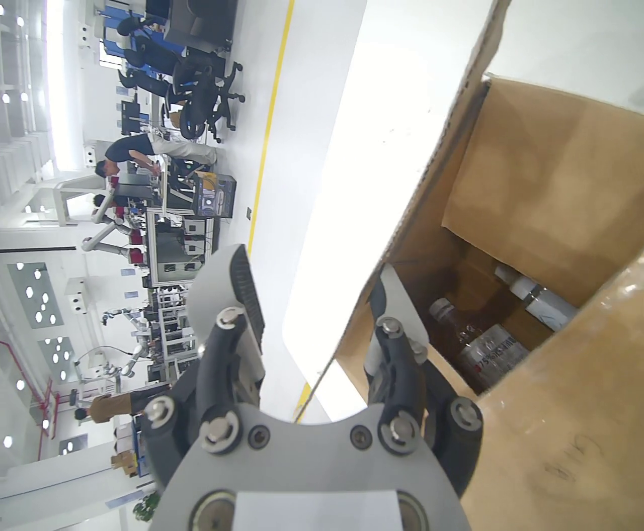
I'd like the distance from the camera to point (262, 232).
=> About 2.21 m.
camera to point (323, 192) distance pls
=> The camera is 0.55 m from point (323, 192).
Report the depth value at point (74, 275).
=> 4.97 m, roughly.
How far into the scene is point (237, 18), counting from the camera?
=> It's 2.38 m away.
